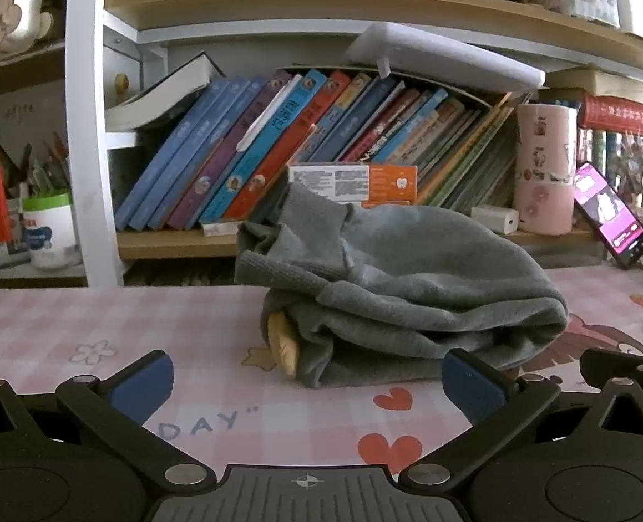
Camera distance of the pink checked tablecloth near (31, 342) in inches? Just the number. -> 11.7
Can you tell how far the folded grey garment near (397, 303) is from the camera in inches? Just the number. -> 9.5
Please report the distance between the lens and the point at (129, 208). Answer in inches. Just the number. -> 19.2
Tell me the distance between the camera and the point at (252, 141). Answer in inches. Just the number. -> 18.9
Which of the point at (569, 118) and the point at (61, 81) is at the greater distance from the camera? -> point at (61, 81)
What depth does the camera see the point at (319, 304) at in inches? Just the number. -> 9.6
